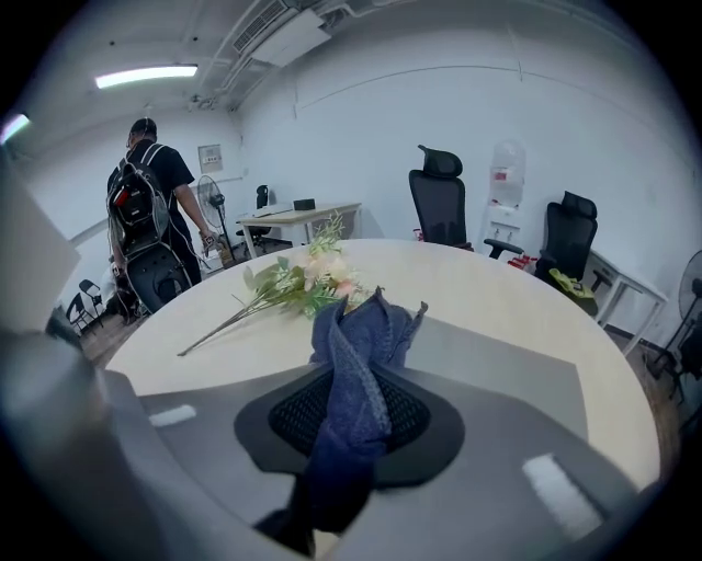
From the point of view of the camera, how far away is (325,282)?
22.5 centimetres

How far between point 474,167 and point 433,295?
1.605m

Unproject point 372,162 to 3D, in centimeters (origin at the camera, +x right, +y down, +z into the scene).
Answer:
(22.0, -129.6, 158.4)

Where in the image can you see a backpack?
[148, 219]

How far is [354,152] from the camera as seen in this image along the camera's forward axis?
1.621 metres

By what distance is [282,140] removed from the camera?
200.7 centimetres

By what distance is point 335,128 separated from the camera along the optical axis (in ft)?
5.172

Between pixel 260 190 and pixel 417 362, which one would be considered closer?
pixel 417 362

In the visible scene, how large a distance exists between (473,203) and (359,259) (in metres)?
1.508

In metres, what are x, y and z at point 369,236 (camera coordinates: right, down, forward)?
(0.210, -0.556, 2.026)

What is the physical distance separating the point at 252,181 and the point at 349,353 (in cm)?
392.9

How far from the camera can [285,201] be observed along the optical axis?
2.537 meters

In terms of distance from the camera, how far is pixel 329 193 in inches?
80.18

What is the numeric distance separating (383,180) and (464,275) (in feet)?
5.531

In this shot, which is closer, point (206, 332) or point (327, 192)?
point (206, 332)

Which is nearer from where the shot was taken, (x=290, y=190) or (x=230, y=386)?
(x=230, y=386)

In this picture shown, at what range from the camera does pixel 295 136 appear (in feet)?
6.141

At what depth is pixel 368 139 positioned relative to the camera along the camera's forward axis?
58.15 inches
